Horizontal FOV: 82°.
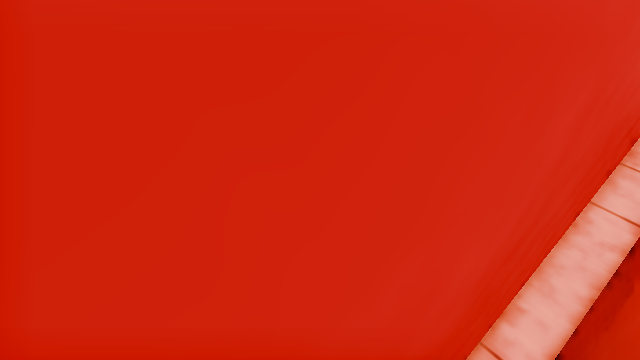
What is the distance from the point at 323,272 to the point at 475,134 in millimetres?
65

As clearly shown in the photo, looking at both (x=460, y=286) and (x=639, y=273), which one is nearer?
(x=460, y=286)

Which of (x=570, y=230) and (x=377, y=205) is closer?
(x=377, y=205)

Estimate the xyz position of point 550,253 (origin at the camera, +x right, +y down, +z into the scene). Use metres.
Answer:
(0.453, 0.145, 0.722)

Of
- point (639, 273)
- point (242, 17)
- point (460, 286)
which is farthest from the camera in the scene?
point (639, 273)

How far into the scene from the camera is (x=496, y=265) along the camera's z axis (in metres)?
0.300

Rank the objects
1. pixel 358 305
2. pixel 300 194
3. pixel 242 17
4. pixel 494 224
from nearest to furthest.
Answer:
1. pixel 242 17
2. pixel 300 194
3. pixel 358 305
4. pixel 494 224

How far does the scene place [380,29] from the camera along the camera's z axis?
0.061 meters

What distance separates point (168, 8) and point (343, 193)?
0.051 metres

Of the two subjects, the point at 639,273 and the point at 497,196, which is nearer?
the point at 497,196

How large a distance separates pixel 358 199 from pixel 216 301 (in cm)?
3.8

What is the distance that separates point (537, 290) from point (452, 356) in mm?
346

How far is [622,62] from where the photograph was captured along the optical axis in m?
0.223

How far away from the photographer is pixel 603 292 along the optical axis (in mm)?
631

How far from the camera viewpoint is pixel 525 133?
0.155m

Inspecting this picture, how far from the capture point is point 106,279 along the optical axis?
4.9 cm

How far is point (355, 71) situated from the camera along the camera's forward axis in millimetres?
62

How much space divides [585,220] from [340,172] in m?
0.864

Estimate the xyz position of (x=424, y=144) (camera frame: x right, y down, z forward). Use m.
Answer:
(0.027, -0.009, 0.094)

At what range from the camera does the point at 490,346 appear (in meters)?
0.647

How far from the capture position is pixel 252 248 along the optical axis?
0.067 metres

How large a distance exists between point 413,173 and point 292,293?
4.4 centimetres

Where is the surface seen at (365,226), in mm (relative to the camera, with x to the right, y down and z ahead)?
(12, 12, 95)
